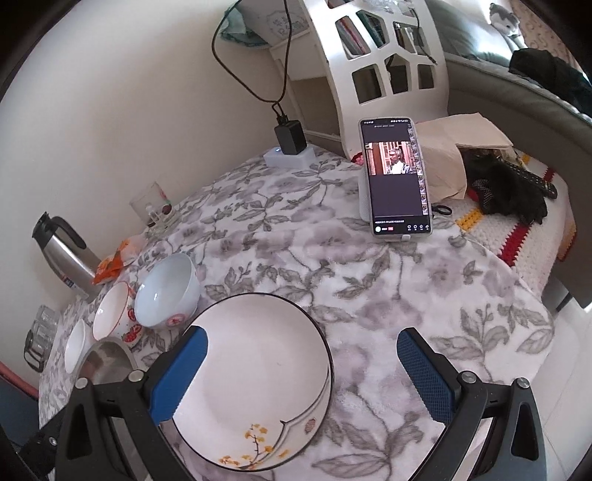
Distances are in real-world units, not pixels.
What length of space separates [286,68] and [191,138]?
0.31 m

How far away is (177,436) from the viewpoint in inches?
6.88

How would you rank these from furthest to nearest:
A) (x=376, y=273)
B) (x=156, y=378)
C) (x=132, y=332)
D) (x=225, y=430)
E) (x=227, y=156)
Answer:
(x=227, y=156)
(x=132, y=332)
(x=376, y=273)
(x=225, y=430)
(x=156, y=378)

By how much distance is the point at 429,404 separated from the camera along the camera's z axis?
66mm

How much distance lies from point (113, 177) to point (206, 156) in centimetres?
27.8

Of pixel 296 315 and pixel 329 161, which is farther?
pixel 329 161

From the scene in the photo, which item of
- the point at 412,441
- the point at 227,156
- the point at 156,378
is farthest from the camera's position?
the point at 227,156

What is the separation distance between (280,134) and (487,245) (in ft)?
1.32

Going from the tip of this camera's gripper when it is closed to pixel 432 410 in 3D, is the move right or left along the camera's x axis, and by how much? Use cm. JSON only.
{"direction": "right", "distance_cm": 5.0}

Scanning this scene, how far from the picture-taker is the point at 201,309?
283 mm

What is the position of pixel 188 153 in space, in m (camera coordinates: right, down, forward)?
(-0.298, -0.287, 0.507)

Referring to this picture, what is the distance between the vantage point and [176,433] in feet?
0.58

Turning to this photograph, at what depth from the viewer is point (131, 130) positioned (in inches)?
15.40

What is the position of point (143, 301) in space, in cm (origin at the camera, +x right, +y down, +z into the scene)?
(-22.6, 5.8, 26.8)

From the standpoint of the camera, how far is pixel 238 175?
51.8cm

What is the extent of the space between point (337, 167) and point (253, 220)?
18.8 centimetres

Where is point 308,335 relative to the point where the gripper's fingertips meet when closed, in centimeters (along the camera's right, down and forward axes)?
(0.6, 3.0, 6.9)

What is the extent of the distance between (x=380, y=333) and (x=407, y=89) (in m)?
0.53

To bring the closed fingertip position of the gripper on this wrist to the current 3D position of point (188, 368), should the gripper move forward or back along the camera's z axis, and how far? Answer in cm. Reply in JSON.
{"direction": "back", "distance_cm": 4.6}

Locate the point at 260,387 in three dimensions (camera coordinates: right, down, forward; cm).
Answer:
(-3.9, 12.3, 19.4)

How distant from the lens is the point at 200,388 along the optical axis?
8.16 inches

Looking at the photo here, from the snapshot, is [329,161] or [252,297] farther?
[329,161]

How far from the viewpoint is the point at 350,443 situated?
0.14m

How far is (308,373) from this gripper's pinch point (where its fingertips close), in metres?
0.09

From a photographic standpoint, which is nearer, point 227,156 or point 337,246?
point 337,246

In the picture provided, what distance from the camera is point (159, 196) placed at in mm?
412

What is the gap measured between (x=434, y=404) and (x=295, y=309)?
15.9 cm
